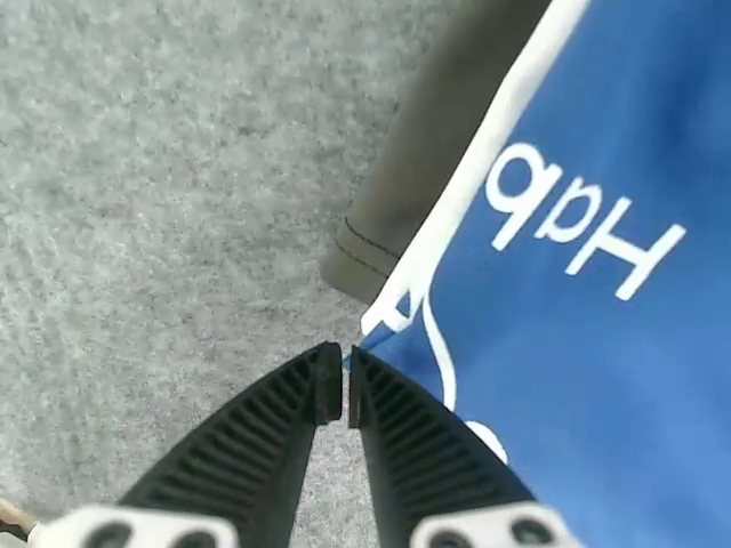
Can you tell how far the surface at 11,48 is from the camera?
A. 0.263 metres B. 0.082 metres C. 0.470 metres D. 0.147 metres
D. 0.147 metres
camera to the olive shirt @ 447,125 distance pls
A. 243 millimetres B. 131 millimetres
B. 131 millimetres
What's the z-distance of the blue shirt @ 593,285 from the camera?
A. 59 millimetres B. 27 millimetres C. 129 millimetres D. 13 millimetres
C. 129 millimetres
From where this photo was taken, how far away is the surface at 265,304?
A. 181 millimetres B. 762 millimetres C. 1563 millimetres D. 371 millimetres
A. 181 millimetres
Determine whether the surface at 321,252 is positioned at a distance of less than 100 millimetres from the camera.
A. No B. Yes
A. No
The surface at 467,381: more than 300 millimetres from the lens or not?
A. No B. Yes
A. No
